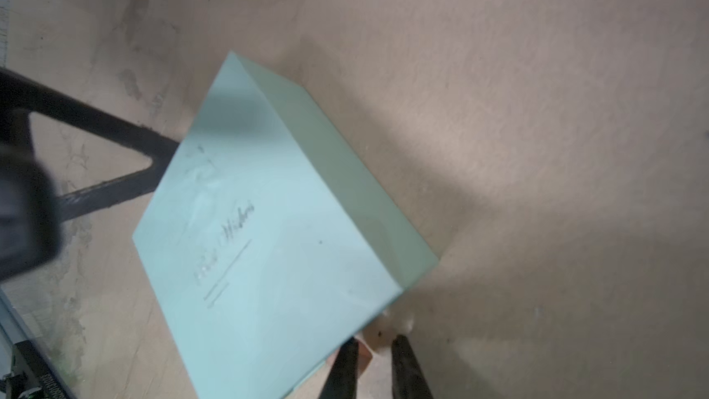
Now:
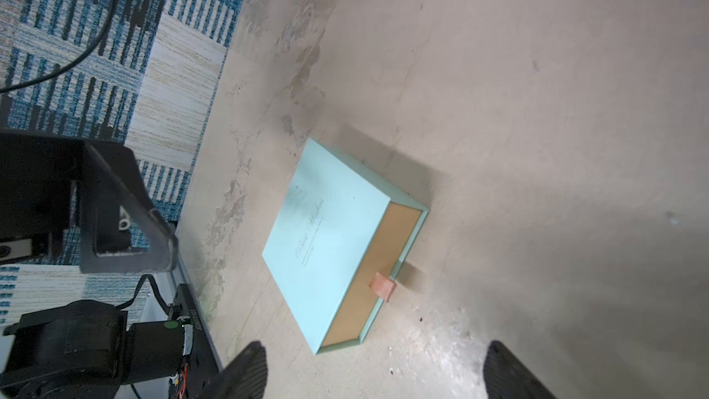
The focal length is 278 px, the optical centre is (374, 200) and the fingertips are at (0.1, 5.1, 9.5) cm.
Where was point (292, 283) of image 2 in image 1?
[190, 334]
